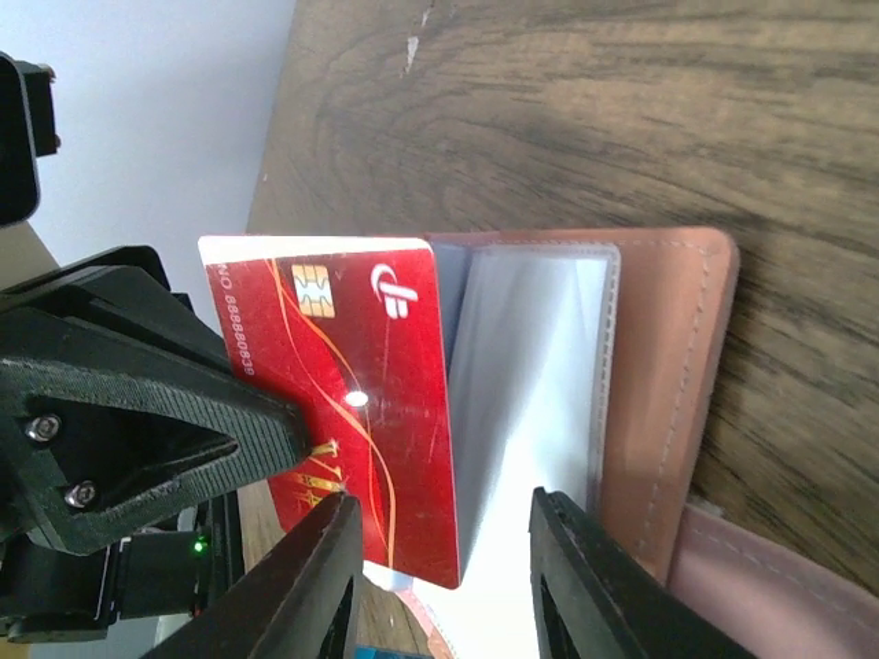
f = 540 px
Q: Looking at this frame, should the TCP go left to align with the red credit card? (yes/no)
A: yes
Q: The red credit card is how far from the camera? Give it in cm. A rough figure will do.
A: 11
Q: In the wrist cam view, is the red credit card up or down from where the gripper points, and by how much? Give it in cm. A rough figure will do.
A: up 3
